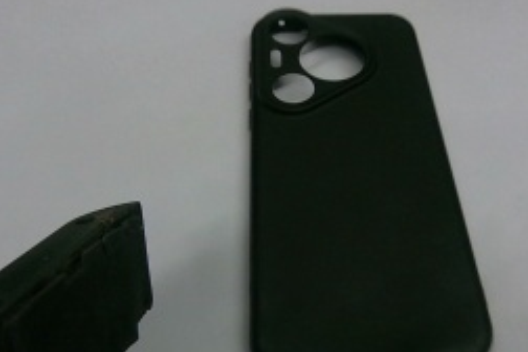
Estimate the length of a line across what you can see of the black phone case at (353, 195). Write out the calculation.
Physical size ~ 7.8 cm
Edge pixels: (250, 195), (457, 195)
Size in pixels = 457 - 250 = 207 px
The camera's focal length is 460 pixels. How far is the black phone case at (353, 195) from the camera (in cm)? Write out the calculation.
Distance from the camera = focal length * physical size / size in pixels = 460 * 7.8 / 207 = 17.3 cm
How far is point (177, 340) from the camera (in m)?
0.149
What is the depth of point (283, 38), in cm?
21.5
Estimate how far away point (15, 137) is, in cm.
18.5
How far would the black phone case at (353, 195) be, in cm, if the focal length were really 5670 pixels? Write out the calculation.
Distance from the camera = focal length * physical size / size in pixels = 5670 * 7.8 / 207 = 213.7 cm
